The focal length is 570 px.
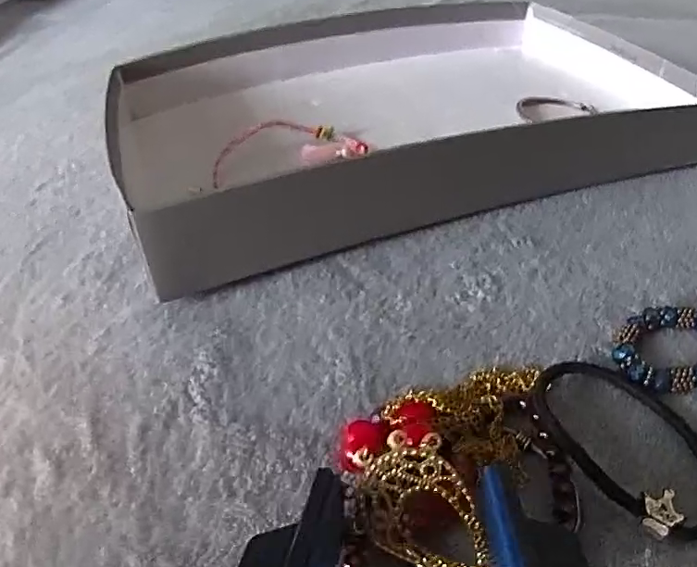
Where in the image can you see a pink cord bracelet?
[286,150]

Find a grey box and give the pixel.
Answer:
(416, 215)

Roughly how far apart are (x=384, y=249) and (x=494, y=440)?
0.288 ft

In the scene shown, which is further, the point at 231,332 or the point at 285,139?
the point at 285,139

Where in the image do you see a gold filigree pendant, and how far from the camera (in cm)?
(420,488), 11.8 cm

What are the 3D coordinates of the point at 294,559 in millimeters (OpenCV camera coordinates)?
(-9, 43, 83)

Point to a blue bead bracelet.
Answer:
(670,349)

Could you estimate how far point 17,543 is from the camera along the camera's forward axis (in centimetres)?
11.8

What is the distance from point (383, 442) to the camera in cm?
13.0

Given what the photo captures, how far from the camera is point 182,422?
148 mm

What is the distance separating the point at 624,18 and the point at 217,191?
55.9cm

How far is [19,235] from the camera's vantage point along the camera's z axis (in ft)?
0.76

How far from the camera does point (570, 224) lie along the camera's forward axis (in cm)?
20.9

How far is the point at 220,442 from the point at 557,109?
251 millimetres

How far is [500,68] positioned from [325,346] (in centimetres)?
26.1

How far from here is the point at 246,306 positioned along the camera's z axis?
7.22 inches

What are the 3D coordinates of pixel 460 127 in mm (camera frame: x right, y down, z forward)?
(54, -79, 276)

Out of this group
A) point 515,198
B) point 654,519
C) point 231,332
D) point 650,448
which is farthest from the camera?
point 515,198

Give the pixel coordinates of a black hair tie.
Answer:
(638, 460)

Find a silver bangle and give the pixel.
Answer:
[554, 108]

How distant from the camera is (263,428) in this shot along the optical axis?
5.70 inches

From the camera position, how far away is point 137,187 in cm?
23.9

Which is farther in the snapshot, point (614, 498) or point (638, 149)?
point (638, 149)
